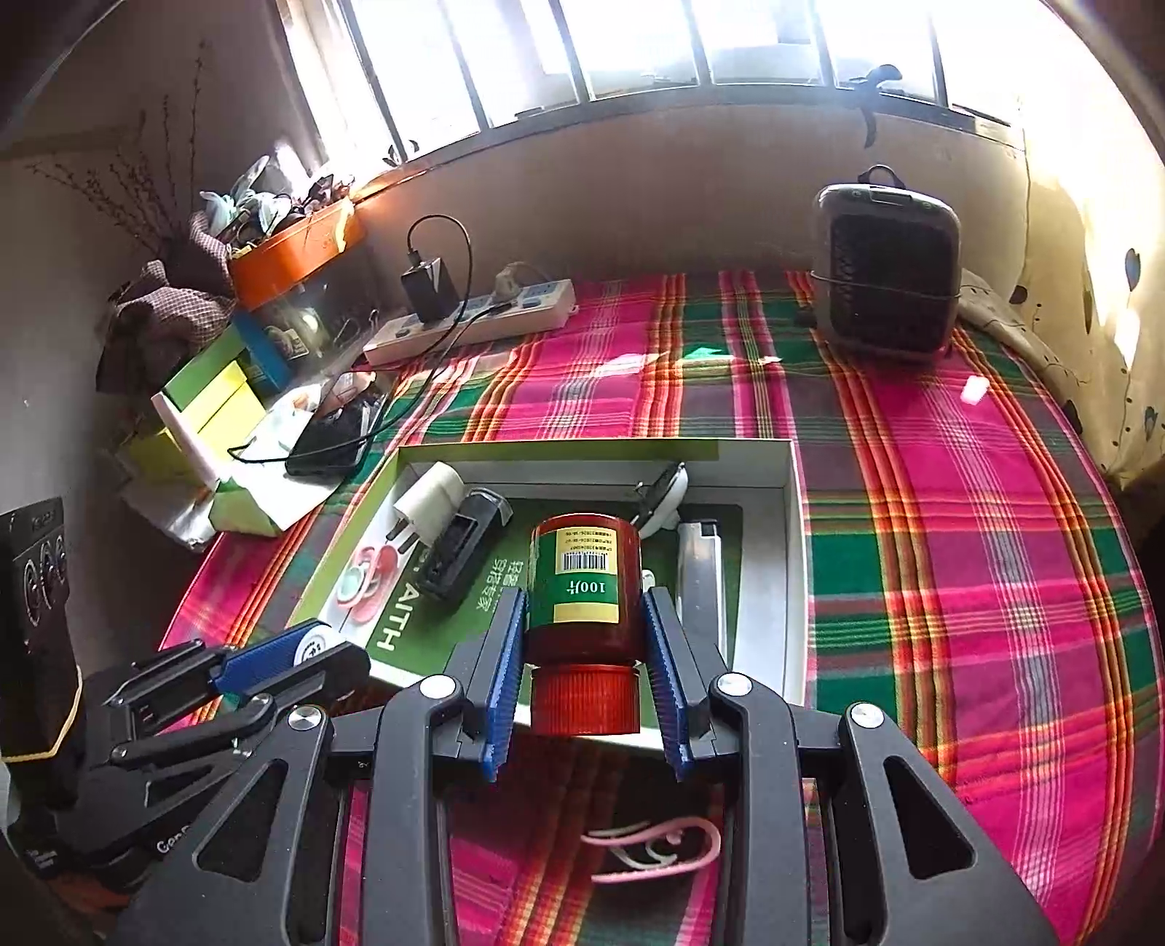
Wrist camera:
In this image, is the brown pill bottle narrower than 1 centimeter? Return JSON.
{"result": false}
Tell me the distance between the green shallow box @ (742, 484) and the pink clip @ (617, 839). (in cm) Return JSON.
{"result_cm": 18.0}
